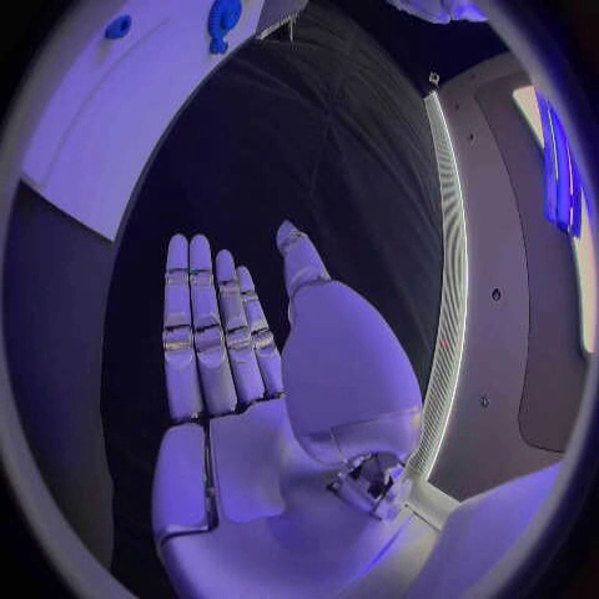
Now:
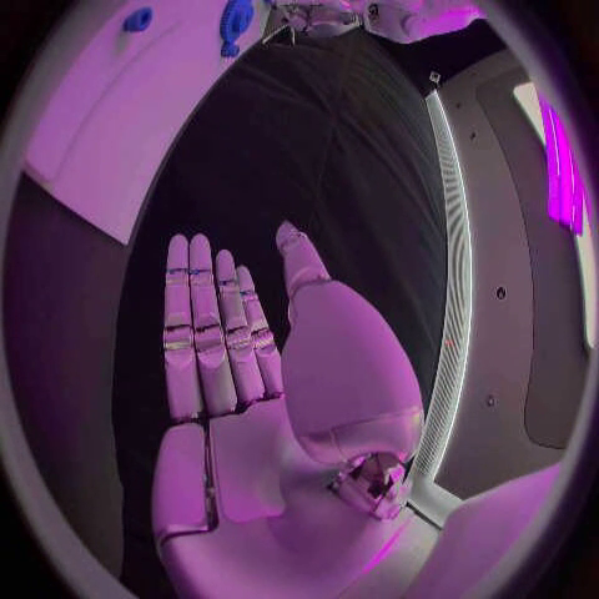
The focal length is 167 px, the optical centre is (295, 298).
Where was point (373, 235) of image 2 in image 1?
[369, 234]
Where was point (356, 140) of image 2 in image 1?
[353, 139]
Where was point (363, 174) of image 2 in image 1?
[360, 173]
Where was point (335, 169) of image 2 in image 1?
[331, 167]
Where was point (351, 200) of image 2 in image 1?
[347, 199]
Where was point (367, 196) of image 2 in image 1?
[363, 195]
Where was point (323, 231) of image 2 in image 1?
[318, 230]
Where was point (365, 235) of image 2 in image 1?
[360, 234]
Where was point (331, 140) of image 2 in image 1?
[327, 138]
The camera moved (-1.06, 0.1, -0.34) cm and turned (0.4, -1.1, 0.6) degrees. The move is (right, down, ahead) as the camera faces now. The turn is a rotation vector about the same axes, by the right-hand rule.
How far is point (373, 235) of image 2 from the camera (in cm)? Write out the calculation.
Same point in image 1: (369, 234)
Lens distortion: too large to triangulate
Depth ≈ 72.8 cm
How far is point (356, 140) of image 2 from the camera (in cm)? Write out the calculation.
Same point in image 1: (353, 139)
Lens distortion: too large to triangulate
Depth ≈ 67.8 cm
